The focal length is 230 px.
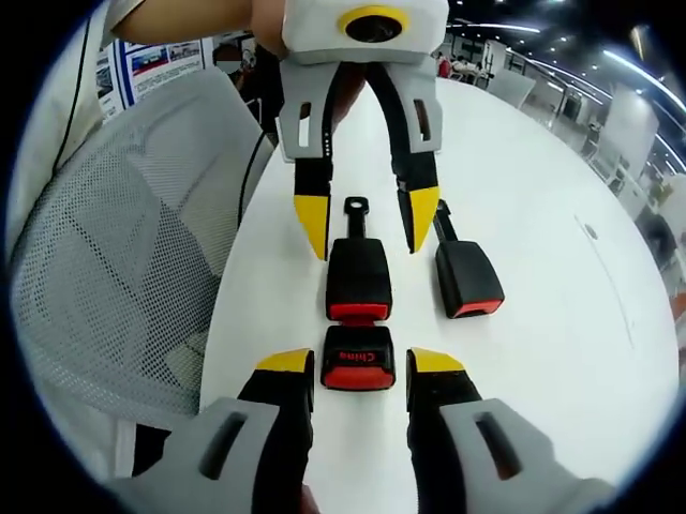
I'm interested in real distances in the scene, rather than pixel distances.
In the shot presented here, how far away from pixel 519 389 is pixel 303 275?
0.744 feet

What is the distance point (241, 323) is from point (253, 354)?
0.100 ft

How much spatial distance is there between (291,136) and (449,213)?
0.673 feet

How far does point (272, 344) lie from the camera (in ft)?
0.543

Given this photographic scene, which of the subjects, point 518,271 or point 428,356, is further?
point 518,271

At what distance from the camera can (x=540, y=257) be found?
221 mm

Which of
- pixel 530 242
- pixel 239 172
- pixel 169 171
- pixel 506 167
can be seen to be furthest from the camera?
pixel 506 167

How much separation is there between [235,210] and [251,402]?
267 millimetres

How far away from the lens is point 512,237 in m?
0.241

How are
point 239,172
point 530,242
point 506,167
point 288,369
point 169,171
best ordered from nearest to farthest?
point 288,369 < point 169,171 < point 530,242 < point 239,172 < point 506,167

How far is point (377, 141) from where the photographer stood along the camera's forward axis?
1.245 feet

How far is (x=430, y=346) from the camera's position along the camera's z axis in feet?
0.542

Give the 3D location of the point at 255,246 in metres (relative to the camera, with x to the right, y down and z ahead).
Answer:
(-0.099, -0.011, 0.226)

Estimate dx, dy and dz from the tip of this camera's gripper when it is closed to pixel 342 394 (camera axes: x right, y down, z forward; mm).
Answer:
(-9, 37, 18)

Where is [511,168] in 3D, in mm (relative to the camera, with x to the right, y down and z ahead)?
(335, -183, 357)

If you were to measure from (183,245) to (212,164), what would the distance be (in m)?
0.129

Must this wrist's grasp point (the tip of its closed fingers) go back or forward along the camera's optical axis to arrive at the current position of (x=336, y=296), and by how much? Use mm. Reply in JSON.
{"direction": "forward", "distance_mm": 30}

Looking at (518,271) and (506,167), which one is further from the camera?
(506,167)

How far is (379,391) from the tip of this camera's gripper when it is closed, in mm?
45

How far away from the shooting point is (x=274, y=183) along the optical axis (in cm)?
29.4

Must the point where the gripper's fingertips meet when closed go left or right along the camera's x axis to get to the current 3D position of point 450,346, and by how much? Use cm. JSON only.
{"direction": "right", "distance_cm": 7.9}

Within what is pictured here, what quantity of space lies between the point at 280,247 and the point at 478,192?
28.8 centimetres

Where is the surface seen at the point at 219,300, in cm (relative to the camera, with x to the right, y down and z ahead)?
(-12.2, 4.0, 18.6)

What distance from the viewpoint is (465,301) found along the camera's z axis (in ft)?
0.517

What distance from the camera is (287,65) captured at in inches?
3.59

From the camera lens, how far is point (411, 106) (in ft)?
0.358

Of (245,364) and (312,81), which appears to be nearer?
(312,81)
